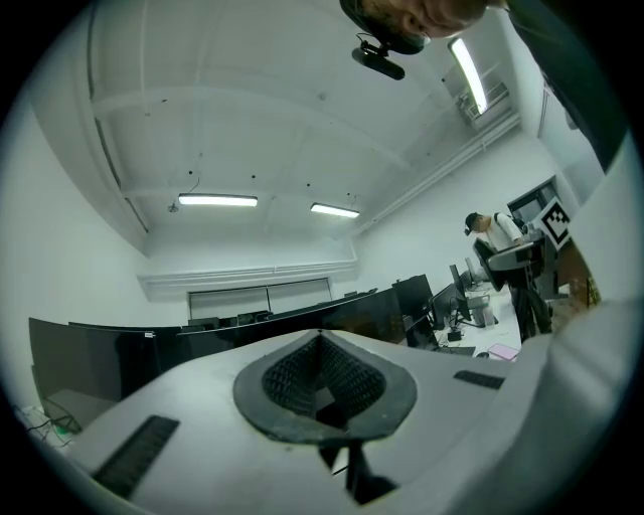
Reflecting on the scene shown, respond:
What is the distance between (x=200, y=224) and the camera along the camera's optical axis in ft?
9.37

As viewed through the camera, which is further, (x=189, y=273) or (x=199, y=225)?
(x=199, y=225)

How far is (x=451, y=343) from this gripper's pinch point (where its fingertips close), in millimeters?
1049

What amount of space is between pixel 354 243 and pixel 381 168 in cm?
236.9

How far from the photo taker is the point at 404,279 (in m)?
3.42

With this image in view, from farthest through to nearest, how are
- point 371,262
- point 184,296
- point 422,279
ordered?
1. point 371,262
2. point 184,296
3. point 422,279

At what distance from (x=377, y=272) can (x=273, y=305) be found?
113.70 inches

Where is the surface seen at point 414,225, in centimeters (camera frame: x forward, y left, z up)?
(317.1, -214.6, 71.6)

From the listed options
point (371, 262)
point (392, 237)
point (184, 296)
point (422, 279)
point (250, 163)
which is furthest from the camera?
point (371, 262)

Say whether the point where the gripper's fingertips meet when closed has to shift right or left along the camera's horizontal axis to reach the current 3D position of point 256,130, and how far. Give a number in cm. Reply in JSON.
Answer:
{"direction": "left", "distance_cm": 90.8}

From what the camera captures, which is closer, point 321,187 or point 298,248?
point 321,187

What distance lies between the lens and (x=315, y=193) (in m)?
3.13

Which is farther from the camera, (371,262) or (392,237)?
(371,262)

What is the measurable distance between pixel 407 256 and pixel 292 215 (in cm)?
293.9

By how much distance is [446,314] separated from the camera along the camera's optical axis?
105.0 cm

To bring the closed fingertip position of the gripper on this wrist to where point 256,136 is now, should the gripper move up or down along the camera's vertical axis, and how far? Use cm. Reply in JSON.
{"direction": "up", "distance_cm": 175.9}

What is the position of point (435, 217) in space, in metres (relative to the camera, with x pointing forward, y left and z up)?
(2.762, -2.436, 0.835)

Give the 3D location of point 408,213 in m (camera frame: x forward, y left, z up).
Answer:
(3.261, -2.058, 1.024)

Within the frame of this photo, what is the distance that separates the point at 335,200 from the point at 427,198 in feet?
6.93

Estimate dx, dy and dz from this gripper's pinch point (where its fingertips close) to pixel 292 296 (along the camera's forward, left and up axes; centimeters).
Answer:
(371.7, 76.7, -97.8)

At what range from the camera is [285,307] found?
11.927 feet

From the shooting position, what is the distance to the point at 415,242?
3174 mm

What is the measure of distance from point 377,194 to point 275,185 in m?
2.55

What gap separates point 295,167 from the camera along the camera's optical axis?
7.907 feet

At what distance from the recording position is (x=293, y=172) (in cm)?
249.7

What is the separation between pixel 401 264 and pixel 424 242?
2.428 feet

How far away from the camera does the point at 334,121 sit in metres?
1.67
